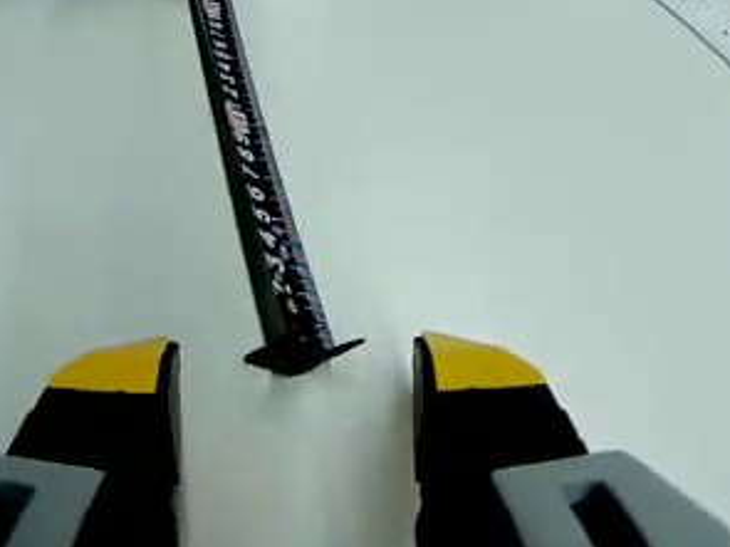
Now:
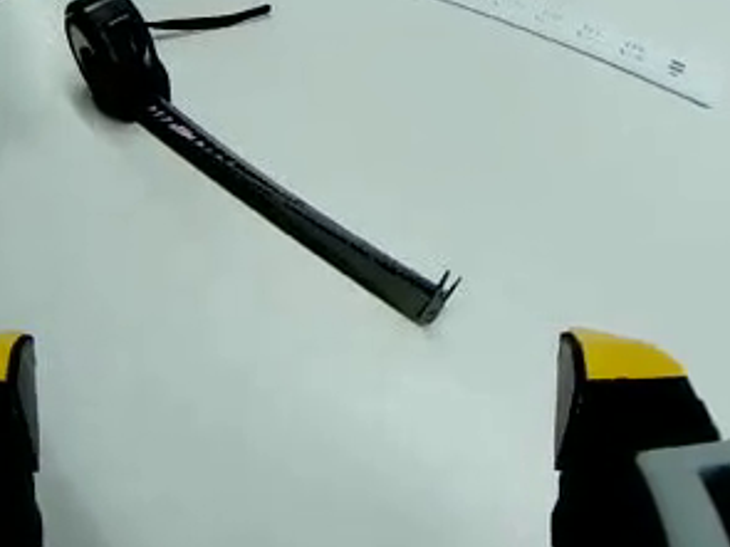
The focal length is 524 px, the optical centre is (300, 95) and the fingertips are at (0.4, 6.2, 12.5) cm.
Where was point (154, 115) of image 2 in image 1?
out of view
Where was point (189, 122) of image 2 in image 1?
[227, 1]
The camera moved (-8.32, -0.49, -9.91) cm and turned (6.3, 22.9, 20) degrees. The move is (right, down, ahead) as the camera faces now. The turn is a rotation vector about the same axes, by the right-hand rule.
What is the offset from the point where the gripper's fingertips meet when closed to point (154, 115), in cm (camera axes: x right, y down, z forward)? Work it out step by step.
In image 1: out of view, so can't triangulate
Depth by eye: about 35.9 cm
Right of the camera: about -10.2 cm
Down from the camera: about 1.4 cm
From the fingertips = (right, down, depth) - fingertips = (-10.2, 1.4, 35.9) - (0.4, 6.2, 12.5) = (-10.6, -4.8, 23.4) cm
Between the fingers? no
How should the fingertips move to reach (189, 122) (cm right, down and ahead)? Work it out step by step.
In image 1: (227, 1)
Lens distortion: small
Without the rotation = (227, 1) rotated by (-6.3, -22.9, -20) degrees = (-30, 124)
Disparity in x = -30 - 189 = -219 px
Pixels from centre = -30 - 300 = -330 px
Depth = (focal length * move right - pixels from centre * move ahead) / disparity = (524 * (-8.32) - (-330) * (-9.91)) / (-219) = (-4359.68 - 3270.3) / (-219) = -7629.98 / (-219) = 34.8 cm
Right of the camera = (x - centre x) * depth / focal length = (189 - 300) * 34.8 / 524 = -7.4 cm
Down from the camera = (y - centre y) * depth / focal length = (122 - 95) * 34.8 / 524 = 1.8 cm
From the fingertips = (right, down, depth) - fingertips = (-7.4, 1.8, 34.8) - (0.4, 6.2, 12.5) = (-7.8, -4.4, 22.3) cm
Between the fingers? no
